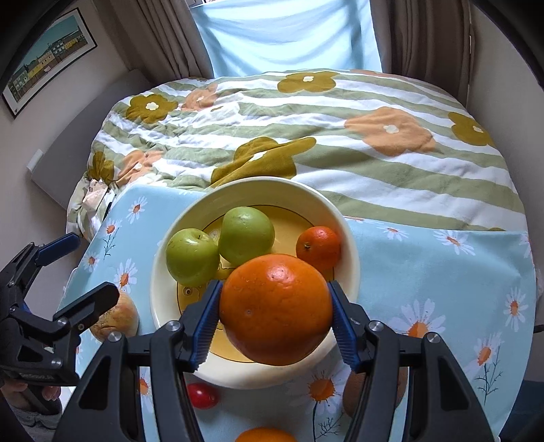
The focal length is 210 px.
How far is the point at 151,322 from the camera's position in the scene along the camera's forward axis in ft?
0.67

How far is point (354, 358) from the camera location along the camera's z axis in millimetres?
63

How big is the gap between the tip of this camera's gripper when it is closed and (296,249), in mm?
54

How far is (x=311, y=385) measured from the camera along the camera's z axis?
14.1 cm

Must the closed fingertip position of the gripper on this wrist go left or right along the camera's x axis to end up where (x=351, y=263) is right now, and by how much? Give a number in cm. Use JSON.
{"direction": "right", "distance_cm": 5.9}

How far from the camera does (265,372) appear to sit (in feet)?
0.44

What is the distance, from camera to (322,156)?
1.579 feet

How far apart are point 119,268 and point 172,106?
1.07 m

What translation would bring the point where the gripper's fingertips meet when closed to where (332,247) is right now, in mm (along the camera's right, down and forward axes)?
(46, -25, 30)

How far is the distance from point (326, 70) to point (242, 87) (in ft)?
1.36

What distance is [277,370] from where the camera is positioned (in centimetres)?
13.1

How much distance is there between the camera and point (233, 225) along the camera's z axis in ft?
0.56

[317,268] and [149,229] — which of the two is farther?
[149,229]

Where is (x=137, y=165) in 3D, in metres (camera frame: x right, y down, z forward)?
(-0.600, -0.296, 0.752)

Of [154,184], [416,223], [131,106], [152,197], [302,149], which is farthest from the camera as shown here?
[131,106]

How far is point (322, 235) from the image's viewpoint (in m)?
0.16

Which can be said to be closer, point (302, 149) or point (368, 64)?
point (302, 149)

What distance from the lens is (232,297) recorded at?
9.5cm

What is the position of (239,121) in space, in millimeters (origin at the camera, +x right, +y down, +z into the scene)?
(-127, -423, 708)

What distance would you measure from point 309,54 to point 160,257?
1.39 meters

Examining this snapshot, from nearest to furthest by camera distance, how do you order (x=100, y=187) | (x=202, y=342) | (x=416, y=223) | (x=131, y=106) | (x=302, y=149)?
(x=202, y=342) → (x=416, y=223) → (x=302, y=149) → (x=100, y=187) → (x=131, y=106)

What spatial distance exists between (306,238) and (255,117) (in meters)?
0.69

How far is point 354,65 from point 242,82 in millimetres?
721

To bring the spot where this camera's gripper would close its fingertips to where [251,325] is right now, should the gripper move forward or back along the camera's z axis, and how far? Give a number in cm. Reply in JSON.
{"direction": "back", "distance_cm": 4.4}

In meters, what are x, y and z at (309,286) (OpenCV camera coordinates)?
(0.017, 0.024, 0.092)

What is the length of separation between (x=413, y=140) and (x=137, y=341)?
26.61 inches

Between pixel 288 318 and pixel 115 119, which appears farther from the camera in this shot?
pixel 115 119
